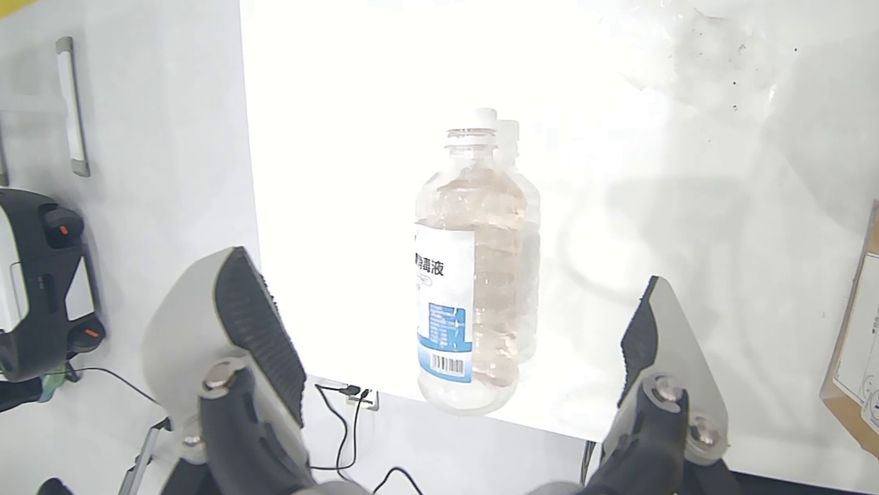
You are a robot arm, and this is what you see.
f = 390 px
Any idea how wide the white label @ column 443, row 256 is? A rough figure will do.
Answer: 3cm
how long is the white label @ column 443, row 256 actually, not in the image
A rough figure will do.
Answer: 9cm
